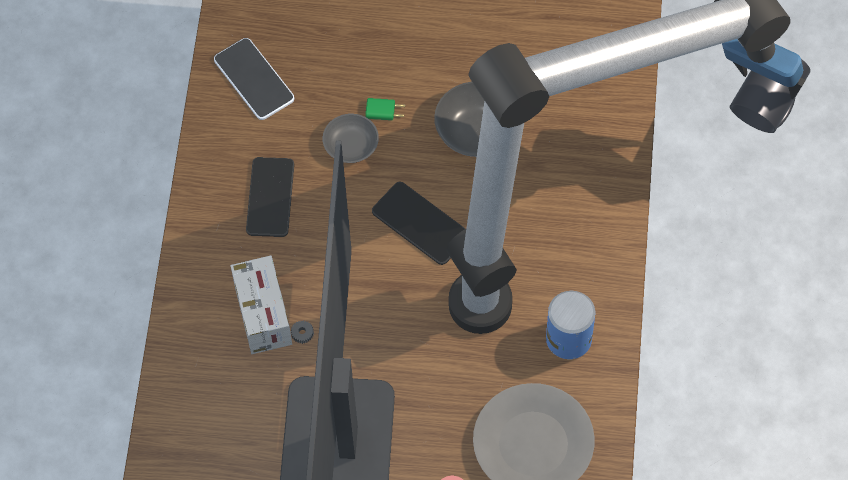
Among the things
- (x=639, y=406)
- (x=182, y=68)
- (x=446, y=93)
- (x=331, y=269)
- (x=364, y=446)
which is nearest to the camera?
(x=331, y=269)

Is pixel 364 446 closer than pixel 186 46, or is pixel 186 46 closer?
pixel 364 446

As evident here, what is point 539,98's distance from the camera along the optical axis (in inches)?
122.92

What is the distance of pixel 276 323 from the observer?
365.0cm

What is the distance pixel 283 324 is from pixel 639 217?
0.624 m

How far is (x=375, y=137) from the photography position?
12.668ft

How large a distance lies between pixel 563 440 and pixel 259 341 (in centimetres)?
50.8

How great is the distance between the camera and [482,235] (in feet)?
11.346

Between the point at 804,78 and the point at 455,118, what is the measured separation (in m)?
0.612

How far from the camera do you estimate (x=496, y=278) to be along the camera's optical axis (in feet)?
11.696

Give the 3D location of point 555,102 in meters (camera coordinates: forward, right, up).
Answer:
(3.908, 0.223, 0.233)

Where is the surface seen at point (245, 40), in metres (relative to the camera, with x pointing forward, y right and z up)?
(3.961, -0.307, 0.343)

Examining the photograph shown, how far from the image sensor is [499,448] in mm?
3627

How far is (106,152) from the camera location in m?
4.831

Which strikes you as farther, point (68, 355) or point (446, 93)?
point (68, 355)

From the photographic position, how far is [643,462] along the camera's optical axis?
4.508m

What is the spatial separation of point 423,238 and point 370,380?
267 mm
